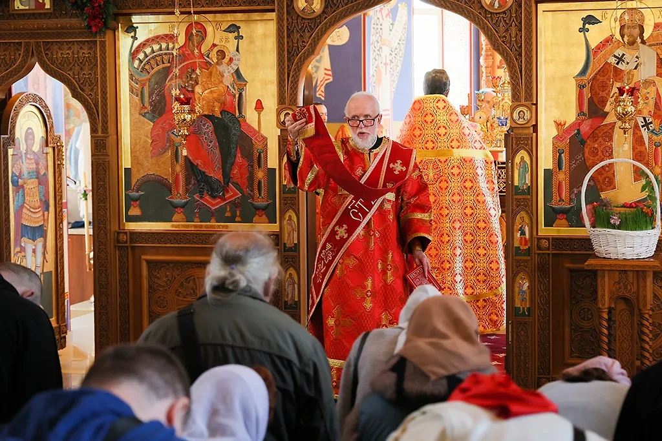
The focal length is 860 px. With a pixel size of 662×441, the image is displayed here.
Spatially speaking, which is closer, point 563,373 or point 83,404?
point 83,404

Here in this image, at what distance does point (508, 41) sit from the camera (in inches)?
217

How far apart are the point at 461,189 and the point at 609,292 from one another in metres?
1.92

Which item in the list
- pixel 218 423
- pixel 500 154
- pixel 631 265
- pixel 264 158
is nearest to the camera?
pixel 218 423

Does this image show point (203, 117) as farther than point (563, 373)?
Yes

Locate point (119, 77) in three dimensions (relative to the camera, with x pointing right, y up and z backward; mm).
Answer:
(-1501, 1018, -6098)

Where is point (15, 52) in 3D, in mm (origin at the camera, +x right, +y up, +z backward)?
(-2252, 1201, -6145)

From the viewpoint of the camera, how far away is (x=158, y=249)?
20.0ft

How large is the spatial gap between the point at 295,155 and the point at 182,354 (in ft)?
8.24

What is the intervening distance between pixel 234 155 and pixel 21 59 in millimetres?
1698

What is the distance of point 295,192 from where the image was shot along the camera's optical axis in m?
5.84

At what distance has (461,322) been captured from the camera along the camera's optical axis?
7.12ft

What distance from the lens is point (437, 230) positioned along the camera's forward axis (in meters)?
6.76

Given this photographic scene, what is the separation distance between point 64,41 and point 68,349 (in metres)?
2.60

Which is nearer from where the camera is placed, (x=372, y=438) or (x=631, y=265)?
(x=372, y=438)

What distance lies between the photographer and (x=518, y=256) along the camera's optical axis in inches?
221

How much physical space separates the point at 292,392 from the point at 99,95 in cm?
402

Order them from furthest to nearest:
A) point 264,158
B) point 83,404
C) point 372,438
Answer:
point 264,158 > point 372,438 > point 83,404

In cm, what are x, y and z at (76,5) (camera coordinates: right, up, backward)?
(-177, 150, -598)

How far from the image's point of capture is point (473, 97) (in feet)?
42.8

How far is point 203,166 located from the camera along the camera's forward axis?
6055 millimetres

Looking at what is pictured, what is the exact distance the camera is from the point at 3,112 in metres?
6.58

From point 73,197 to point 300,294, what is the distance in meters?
6.24
